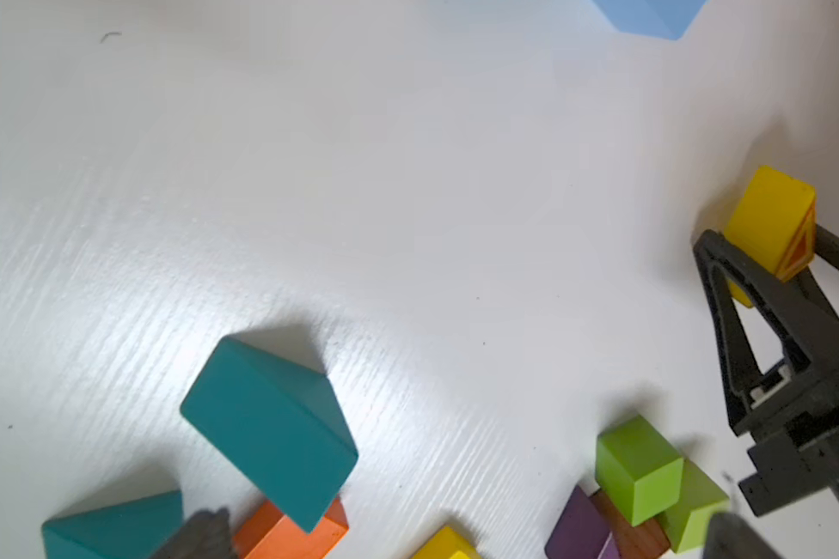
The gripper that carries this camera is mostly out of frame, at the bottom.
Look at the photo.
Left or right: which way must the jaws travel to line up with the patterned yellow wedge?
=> right
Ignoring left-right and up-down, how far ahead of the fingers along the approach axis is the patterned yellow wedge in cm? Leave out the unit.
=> 17
